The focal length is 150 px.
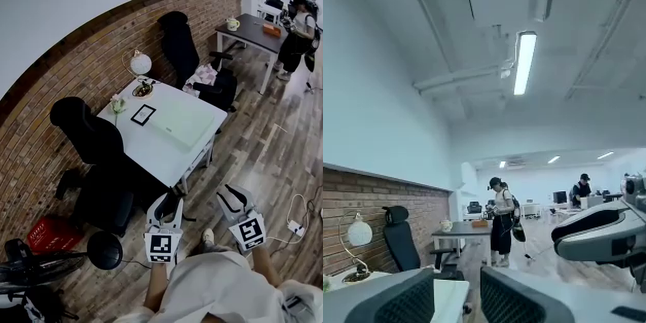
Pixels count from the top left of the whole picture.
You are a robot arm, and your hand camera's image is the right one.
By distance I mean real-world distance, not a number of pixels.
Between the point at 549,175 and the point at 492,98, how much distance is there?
3.809 metres

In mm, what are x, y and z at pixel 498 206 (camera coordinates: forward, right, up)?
(2412, 233, -699)

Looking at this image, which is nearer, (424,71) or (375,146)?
(375,146)

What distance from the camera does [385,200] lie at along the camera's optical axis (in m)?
1.206

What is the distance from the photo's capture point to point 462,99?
9.673 feet

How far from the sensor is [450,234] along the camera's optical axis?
181.8 cm

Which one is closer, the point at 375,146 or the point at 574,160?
the point at 375,146

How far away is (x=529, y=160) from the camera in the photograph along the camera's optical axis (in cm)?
561.6

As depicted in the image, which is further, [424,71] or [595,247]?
[424,71]

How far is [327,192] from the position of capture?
651 mm

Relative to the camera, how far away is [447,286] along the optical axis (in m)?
0.550

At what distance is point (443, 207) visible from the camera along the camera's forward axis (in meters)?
2.821

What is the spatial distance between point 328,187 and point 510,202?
226.1cm

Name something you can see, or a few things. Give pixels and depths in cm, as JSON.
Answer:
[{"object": "tube light", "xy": [524, 62], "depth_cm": 193.6}]

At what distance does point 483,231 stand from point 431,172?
1.110 metres

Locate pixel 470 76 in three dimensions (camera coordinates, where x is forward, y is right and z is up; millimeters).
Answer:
(1992, -150, 1116)

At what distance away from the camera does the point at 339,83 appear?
0.733 metres
